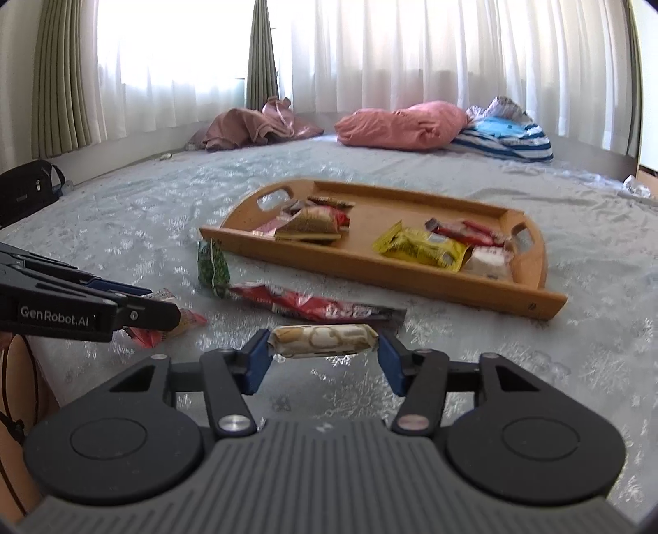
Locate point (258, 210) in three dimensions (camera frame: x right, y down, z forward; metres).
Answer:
(-0.089, -0.068, 0.390)

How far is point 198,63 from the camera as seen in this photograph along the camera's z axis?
131.5 cm

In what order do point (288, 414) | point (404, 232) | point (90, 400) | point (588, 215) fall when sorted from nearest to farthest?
point (90, 400), point (288, 414), point (404, 232), point (588, 215)

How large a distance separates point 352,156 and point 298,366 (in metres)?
0.869

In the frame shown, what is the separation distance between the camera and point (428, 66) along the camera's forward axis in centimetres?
137.7

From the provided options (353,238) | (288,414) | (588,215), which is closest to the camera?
(288,414)

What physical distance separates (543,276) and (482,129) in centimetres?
118.6

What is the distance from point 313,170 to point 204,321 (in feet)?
1.762

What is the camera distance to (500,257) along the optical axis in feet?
0.847

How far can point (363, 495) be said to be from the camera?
0.038m

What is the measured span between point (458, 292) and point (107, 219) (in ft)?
1.923

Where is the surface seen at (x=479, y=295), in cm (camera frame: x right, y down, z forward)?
(12.6, 2.8, 23.0)

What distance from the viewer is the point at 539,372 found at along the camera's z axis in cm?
16.3

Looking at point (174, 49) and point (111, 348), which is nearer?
point (111, 348)

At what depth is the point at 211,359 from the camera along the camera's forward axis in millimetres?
89

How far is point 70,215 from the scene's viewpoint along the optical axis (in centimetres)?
53.4

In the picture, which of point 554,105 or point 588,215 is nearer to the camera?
point 588,215

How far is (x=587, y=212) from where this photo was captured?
48.3cm

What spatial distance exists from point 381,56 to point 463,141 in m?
0.795

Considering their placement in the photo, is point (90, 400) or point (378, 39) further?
point (378, 39)

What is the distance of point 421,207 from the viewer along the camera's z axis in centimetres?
44.4

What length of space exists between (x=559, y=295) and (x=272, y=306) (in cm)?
23.6

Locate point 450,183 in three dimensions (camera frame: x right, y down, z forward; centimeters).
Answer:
(27.6, -17.5, 63.0)
